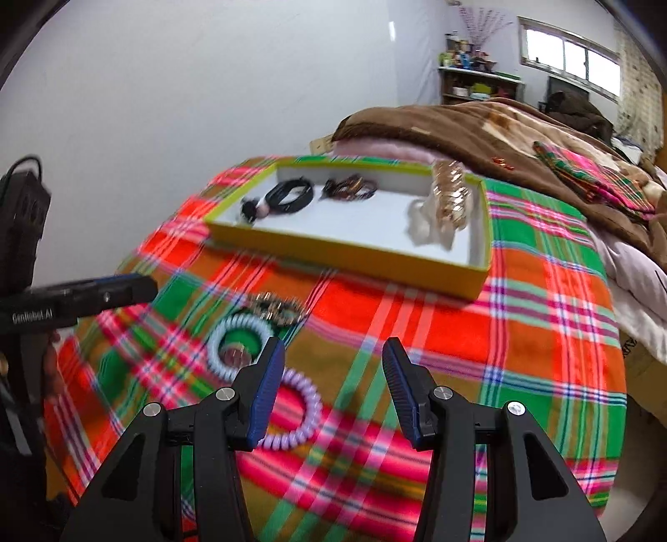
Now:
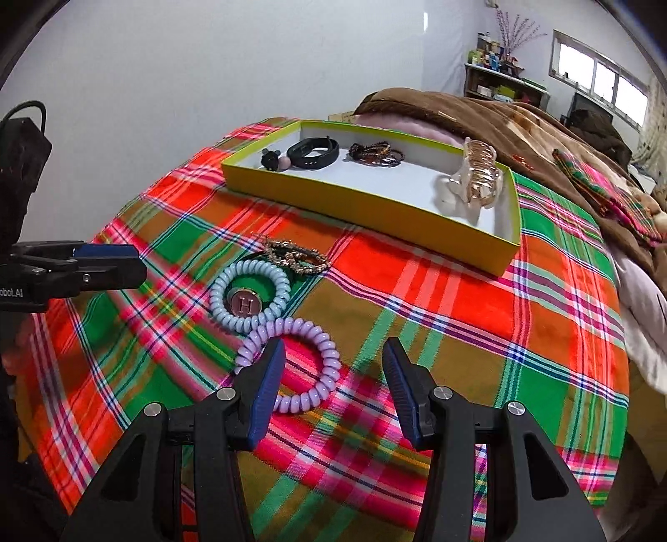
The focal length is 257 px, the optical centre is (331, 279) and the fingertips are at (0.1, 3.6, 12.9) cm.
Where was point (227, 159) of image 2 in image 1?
[211, 212]
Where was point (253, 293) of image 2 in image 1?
[243, 347]
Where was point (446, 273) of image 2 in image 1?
[420, 306]
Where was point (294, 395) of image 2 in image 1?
[283, 434]
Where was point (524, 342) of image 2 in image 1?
[501, 363]
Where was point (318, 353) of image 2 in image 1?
[301, 397]
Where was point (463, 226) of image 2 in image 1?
[429, 260]
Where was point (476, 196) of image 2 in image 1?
[449, 218]
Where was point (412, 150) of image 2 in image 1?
[385, 178]
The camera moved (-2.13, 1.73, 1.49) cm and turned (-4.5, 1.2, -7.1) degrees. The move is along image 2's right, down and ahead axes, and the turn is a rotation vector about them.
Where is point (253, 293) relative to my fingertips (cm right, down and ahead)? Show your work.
In image 1: (243, 347)
Lens distortion: too large to triangulate
Depth ≈ 14.6 cm
Right of the camera ≈ -4.6 cm
Down from the camera ≈ 0.8 cm
Offset = (right, down, depth) − fingertips = (-4.6, 0.8, 14.6) − (0.1, 3.6, 12.9) = (-4.7, -2.8, 1.7) cm
Between the fingers? no
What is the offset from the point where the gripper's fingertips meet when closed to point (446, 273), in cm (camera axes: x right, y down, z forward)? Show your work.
In image 1: (420, 306)
Lens distortion: too large to triangulate
Depth ≈ 16.6 cm
Right of the camera ≈ 8.0 cm
Down from the camera ≈ -0.5 cm
Offset = (right, down, depth) − fingertips = (8.0, -0.5, 16.6) − (0.1, 3.6, 12.9) = (7.9, -4.1, 3.7) cm
Between the fingers? no
